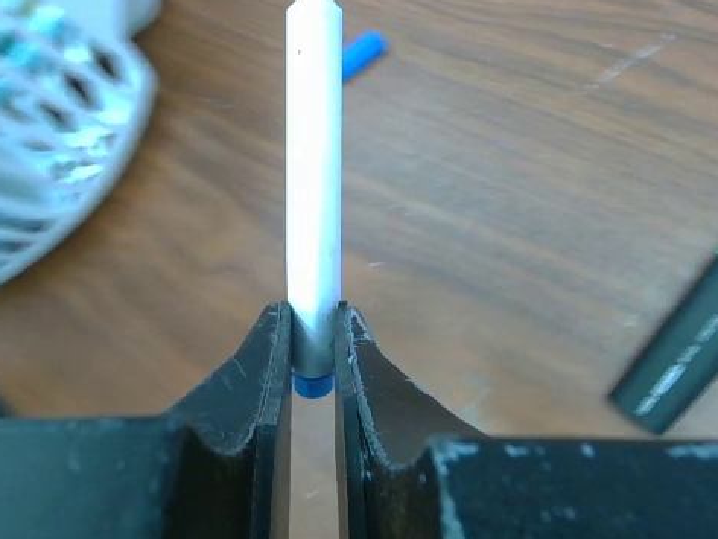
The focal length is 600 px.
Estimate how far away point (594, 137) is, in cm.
26.8
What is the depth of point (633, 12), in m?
0.271
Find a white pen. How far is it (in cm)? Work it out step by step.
Position in the image: (312, 15)
Endpoints: (286, 153), (339, 153)
Apparent span = 339 - 286 = 53 px
Actual span ≈ 1.2 cm
Distance from the camera = focal length × actual span / apparent span = 600 × 1.2 / 53 = 13.6 cm
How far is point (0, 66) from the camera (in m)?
0.271
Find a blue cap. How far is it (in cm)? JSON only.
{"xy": [312, 389], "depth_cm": 14.2}
